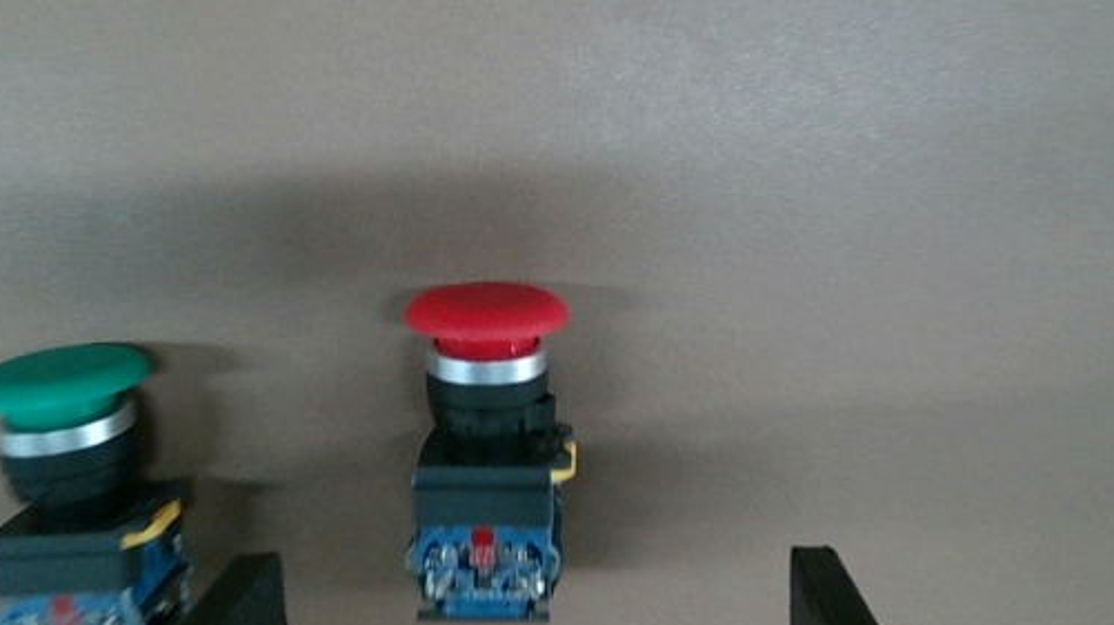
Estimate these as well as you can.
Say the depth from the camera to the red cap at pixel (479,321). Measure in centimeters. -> The depth is 19.4 centimeters.
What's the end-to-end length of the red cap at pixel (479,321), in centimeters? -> Maybe 3.7 centimeters.
